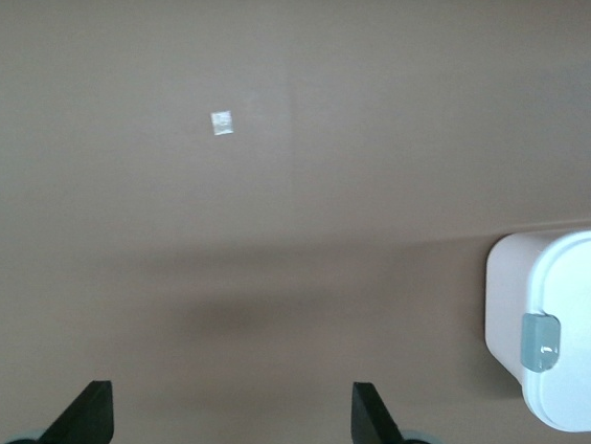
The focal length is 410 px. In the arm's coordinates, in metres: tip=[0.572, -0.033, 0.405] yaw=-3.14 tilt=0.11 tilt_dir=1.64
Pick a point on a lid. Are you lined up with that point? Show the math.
Lid: pixel (557, 327)
Spot straight below the gripper: (250, 225)
Offset right in the picture ≈ 0.339 m
Offset up in the picture ≈ -0.096 m
Picture right, in the arm's axes = (cos(yaw), sin(yaw)) = (cos(-3.14), sin(-3.14)) = (-1.000, -0.002)
Picture up, in the arm's axes = (-sin(yaw), cos(yaw)) = (0.002, -1.000)
Move = offset right · picture right + offset up · picture up = 0.339 · (-1.000, -0.002) + (-0.096) · (0.002, -1.000) = (-0.339, 0.095) m
Goal = tip + move = (0.572, -0.033) + (-0.339, 0.095) = (0.233, 0.062) m
Distance to move = √((-0.339)² + 0.095²) = 0.352 m
Lined up (within 0.02 m)? 0.352 ≥ 0.02, so no
